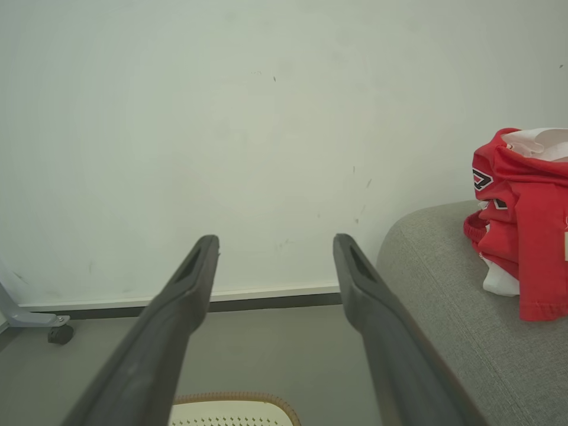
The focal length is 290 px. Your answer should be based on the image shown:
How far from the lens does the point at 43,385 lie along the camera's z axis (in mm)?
655

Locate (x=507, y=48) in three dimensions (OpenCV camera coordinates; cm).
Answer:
(42.0, -30.9, 53.1)

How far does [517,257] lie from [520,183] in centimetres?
8.2

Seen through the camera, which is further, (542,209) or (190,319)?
(542,209)

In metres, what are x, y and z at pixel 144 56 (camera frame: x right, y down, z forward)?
(-0.281, -0.316, 0.593)

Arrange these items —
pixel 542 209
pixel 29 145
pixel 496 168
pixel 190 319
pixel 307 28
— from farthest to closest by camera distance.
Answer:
pixel 29 145 → pixel 307 28 → pixel 496 168 → pixel 542 209 → pixel 190 319

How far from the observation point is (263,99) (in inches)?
23.82

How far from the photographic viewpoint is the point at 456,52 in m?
0.543

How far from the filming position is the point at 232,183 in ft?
2.219

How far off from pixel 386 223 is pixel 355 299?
0.639 m

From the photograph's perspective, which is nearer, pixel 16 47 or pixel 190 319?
pixel 190 319

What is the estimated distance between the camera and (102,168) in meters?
0.687

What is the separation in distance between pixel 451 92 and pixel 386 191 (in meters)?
0.229

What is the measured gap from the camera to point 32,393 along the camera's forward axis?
636mm

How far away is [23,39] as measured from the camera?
1.942 feet

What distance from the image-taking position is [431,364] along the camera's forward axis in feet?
0.191

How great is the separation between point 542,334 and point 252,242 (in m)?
0.582

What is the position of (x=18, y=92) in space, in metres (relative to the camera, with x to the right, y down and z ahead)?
(-0.593, -0.272, 0.632)

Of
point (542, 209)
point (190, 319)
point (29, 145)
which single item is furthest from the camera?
point (29, 145)

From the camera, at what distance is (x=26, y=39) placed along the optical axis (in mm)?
592

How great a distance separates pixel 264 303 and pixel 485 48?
0.757 metres

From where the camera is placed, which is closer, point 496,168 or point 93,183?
point 496,168

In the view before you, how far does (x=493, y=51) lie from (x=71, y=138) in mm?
904
